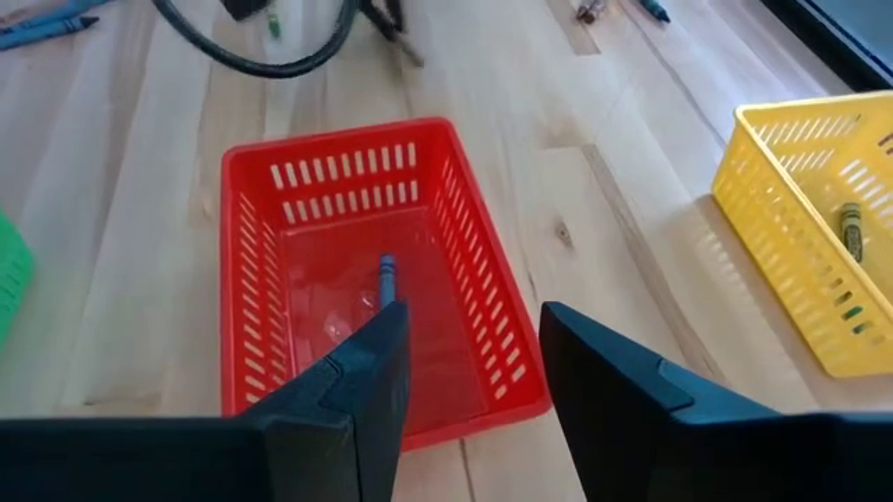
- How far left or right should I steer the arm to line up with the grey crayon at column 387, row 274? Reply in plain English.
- For the grey crayon at column 387, row 274: 1.5 inches to the left.
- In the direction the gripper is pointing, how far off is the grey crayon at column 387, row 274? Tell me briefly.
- About 4.7 inches along the axis.
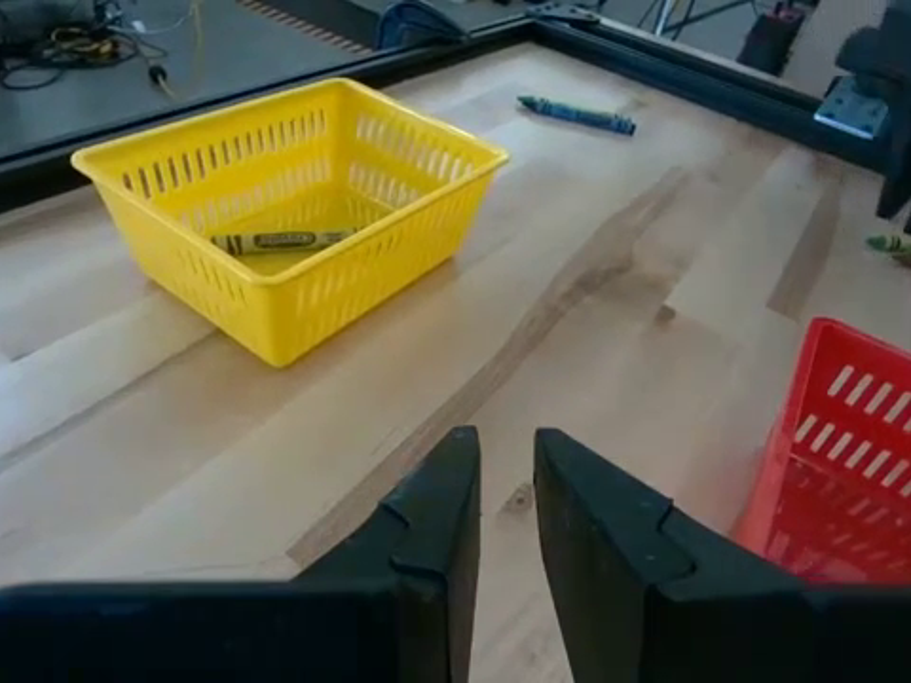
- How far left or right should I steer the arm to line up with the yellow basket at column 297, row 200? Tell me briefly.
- For the yellow basket: 3.7 inches to the left.
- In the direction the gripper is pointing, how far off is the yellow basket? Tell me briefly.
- About 9.4 inches along the axis.
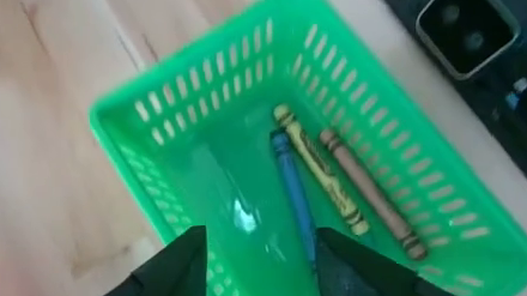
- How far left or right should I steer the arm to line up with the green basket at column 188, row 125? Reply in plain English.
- For the green basket at column 188, row 125: 1.2 inches to the left.
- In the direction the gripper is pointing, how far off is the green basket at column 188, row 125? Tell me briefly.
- About 3.9 inches along the axis.
